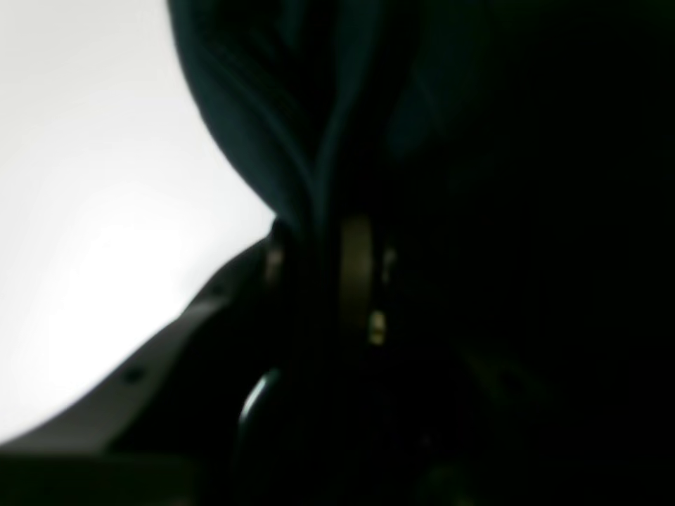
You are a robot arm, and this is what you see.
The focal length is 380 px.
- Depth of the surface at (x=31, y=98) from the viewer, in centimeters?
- 11.4 cm
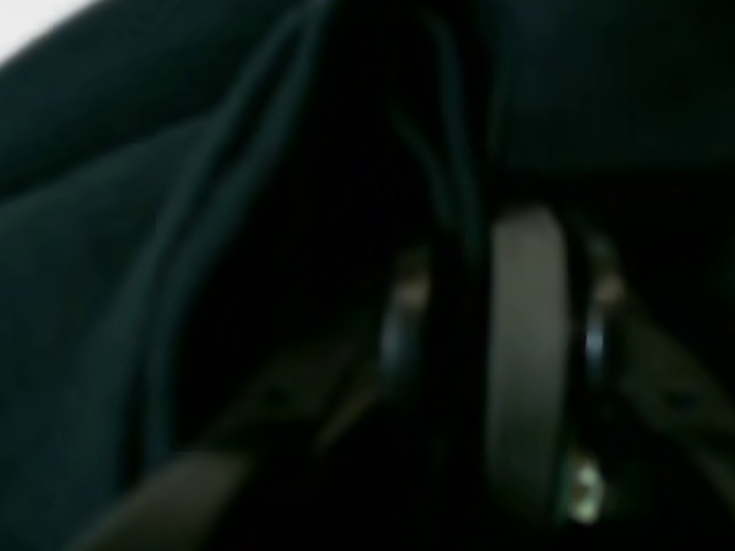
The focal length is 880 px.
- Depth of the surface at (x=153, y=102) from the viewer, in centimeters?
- 16.0 cm
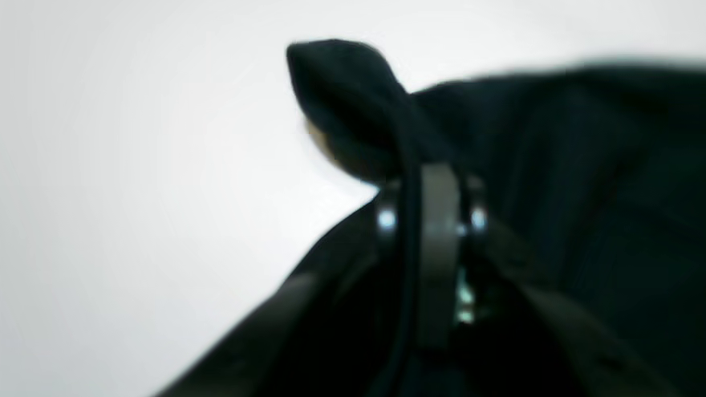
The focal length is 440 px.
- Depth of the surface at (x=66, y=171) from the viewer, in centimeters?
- 15.1 cm
